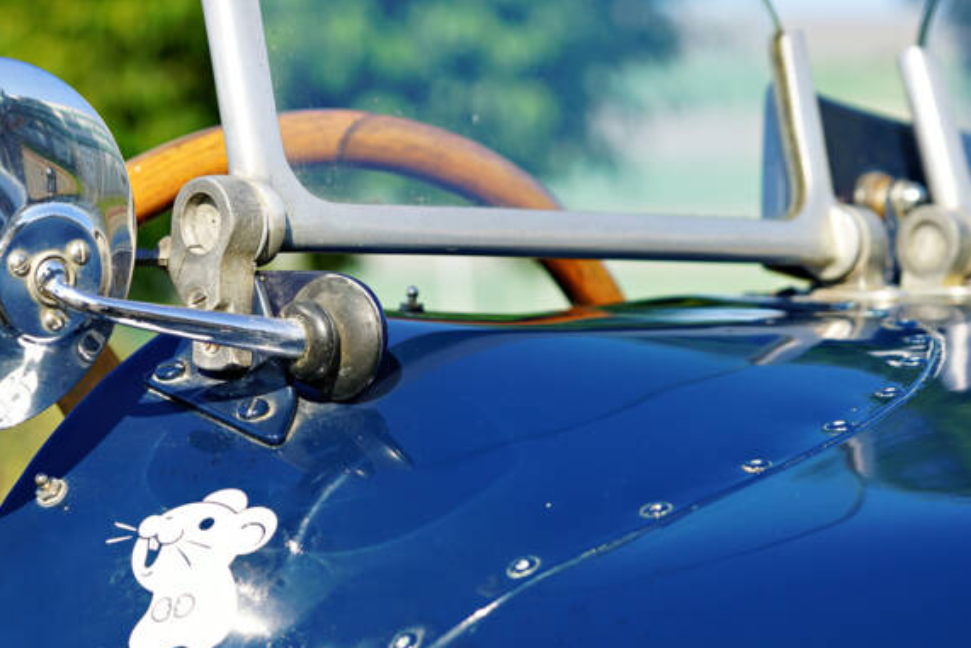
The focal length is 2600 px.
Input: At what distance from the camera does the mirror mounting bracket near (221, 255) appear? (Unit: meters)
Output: ~1.231 meters
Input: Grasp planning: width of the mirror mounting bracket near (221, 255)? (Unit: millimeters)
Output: ~50 millimeters
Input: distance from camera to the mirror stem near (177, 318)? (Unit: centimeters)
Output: ~114.5 centimeters
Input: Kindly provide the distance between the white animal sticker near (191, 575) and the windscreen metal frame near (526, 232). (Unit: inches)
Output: ~12.2 inches
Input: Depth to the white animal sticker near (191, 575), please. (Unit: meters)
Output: ~1.173 meters
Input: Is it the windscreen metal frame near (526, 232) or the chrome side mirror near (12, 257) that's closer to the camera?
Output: The chrome side mirror
